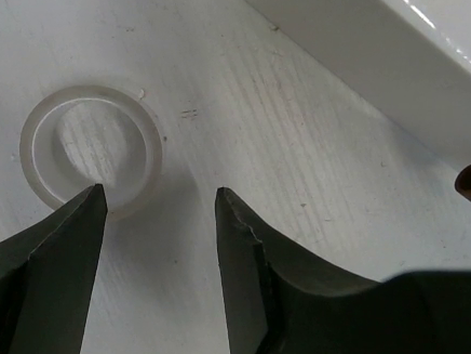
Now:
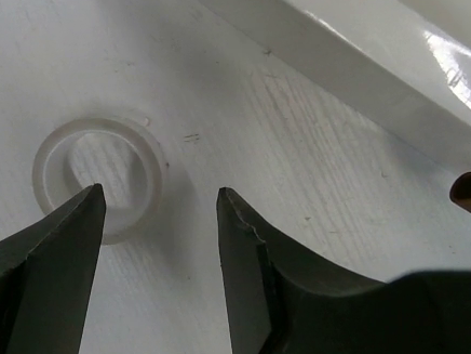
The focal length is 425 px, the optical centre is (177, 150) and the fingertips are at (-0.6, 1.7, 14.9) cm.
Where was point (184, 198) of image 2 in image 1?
[179, 176]
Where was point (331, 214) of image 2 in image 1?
[327, 202]
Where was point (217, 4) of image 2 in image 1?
out of view
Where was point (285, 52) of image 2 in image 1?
[294, 27]
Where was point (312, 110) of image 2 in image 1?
[316, 93]
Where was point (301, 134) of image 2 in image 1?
[303, 117]
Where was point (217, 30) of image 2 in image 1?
[224, 1]
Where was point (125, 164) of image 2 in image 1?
[117, 135]
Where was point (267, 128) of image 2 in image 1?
[269, 108]
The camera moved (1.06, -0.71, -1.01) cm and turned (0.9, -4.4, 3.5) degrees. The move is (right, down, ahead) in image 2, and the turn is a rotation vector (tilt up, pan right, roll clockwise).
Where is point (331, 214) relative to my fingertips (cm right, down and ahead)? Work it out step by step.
Same point in image 1: (327, 202)
Lens distortion: small
Corrected for the turn = (327, 202) rotated by (-0.9, 4.4, -3.5) degrees = (368, 200)
Parallax in x = 368 − 331 = 37 px
Pixels from centre = 368 − 177 = 191 px
Depth = (focal length × move right − pixels from centre × move ahead) / parallax = (425 × 1.06 − 191 × (-1.01)) / 37 = (450.5 − (-192.91)) / 37 = 643.41 / 37 = 17.4 cm
Right of the camera = (x − centre x) × depth / focal length = (331 − 177) × 17.4 / 425 = 6.3 cm
Down from the camera = (y − centre y) × depth / focal length = (214 − 150) × 17.4 / 425 = 2.6 cm
From the fingertips = (right, down, depth) − fingertips = (6.3, 2.6, 17.4) − (-0.6, 1.7, 14.9) = (6.9, 0.9, 2.5) cm
Is that point where the fingertips would close? no
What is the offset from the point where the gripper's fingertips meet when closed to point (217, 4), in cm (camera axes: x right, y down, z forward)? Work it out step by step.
Same point in image 1: out of view, so can't triangulate
Depth ≈ 15.7 cm
Right of the camera = (x − centre x) × depth / focal length = (217 − 177) × 15.7 / 425 = 1.5 cm
Down from the camera = (y − centre y) × depth / focal length = (4 − 150) × 15.7 / 425 = -5.4 cm
From the fingertips = (right, down, depth) − fingertips = (1.5, -5.4, 15.7) − (-0.6, 1.7, 14.9) = (2.1, -7.1, 0.8) cm
Is that point where the fingertips would close? no
